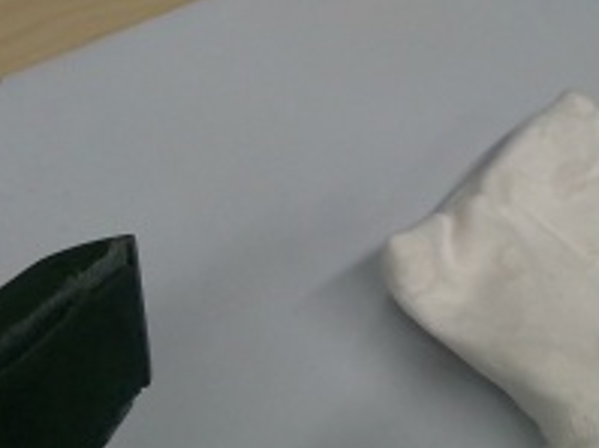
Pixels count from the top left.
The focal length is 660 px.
Would you say the point at (7, 139) sits under 12 cm away from the camera?
nope
the camera and the point at (164, 73) more than 60 cm apart?
nope
the point at (263, 172) vs the point at (407, 323), which is further away
the point at (263, 172)
Of the point at (480, 272) and the point at (419, 52), which sits deeper in the scene?
the point at (419, 52)
